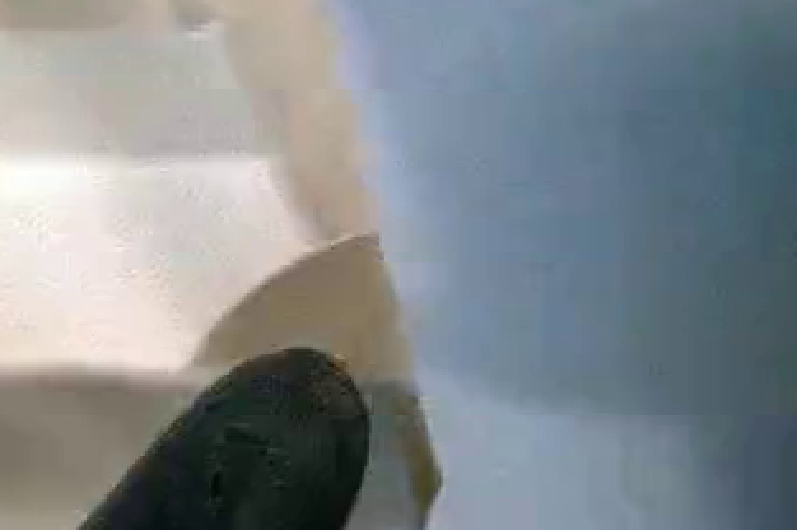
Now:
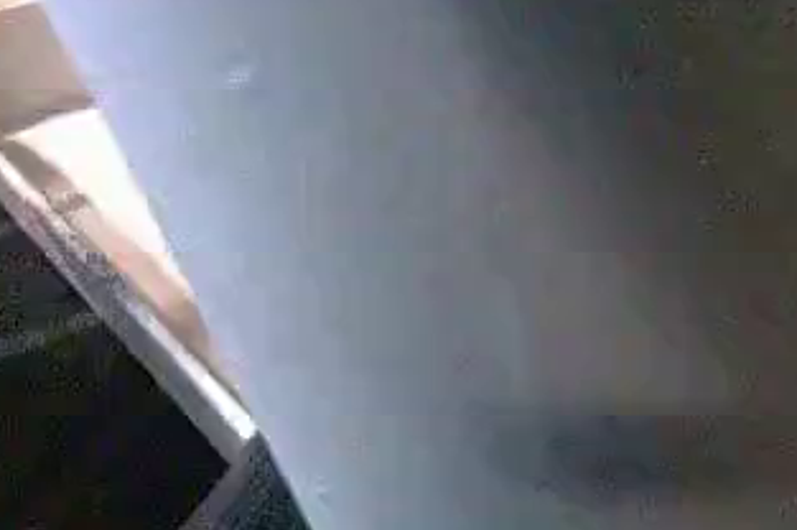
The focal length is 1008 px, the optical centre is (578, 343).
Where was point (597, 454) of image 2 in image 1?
moved
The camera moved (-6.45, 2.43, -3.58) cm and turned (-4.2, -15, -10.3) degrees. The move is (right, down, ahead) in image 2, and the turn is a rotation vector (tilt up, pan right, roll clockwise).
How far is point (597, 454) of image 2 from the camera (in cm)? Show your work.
In image 1: it moved, so can't triangulate
Estimated depth ≈ 5.6 cm
